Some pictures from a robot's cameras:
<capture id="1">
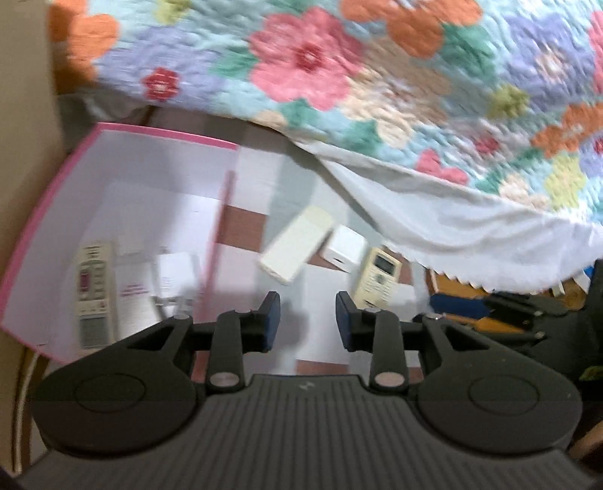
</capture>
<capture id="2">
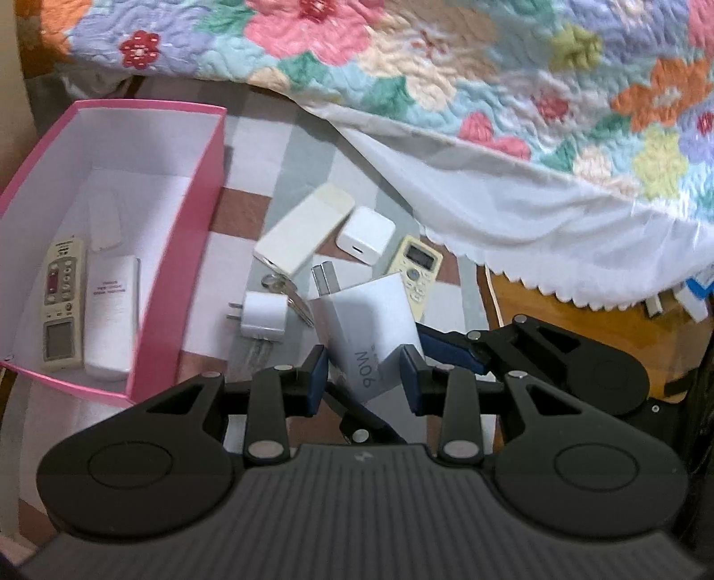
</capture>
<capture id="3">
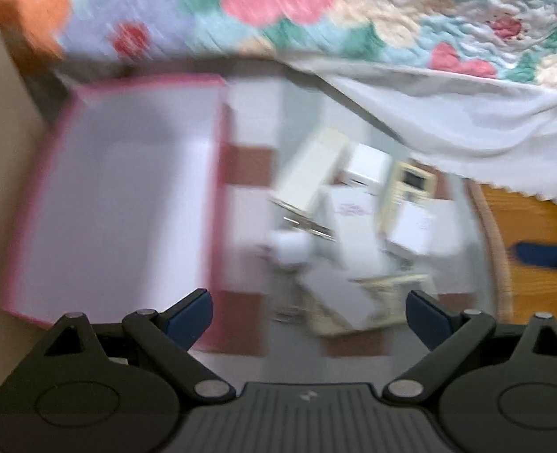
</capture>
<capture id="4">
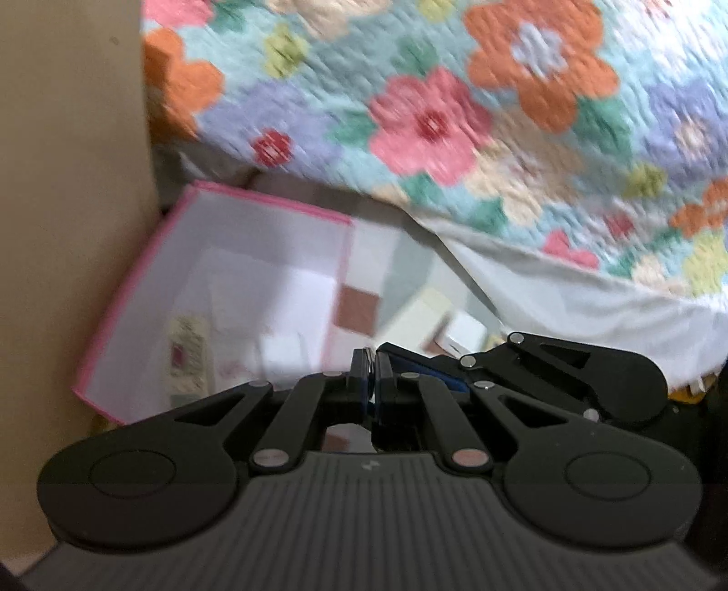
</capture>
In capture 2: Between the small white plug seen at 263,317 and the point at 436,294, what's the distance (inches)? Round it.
Around 8 inches
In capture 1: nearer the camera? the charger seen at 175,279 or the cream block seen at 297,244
The charger
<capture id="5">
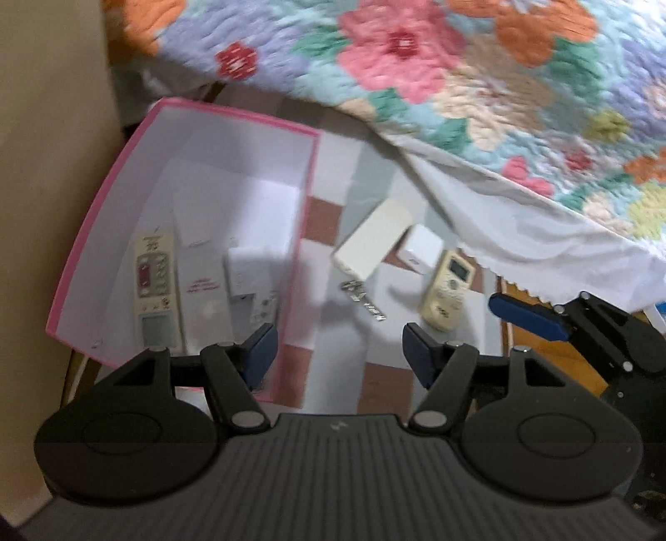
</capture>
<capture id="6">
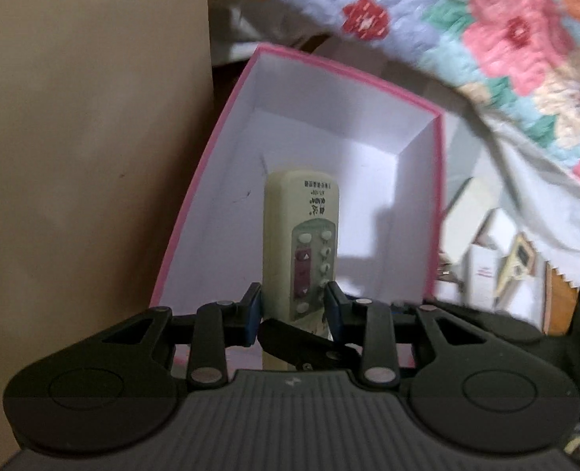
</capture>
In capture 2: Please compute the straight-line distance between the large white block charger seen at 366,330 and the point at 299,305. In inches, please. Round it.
Around 7 inches
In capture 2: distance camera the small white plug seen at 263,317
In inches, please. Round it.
Around 11 inches
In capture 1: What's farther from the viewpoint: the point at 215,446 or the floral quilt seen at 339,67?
The floral quilt seen at 339,67
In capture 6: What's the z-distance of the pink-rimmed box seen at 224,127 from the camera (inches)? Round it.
Around 9 inches
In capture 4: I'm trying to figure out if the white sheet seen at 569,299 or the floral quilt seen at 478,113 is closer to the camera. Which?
The floral quilt
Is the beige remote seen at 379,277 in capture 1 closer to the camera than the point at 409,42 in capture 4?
No
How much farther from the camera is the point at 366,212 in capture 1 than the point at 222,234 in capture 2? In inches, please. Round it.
5 inches
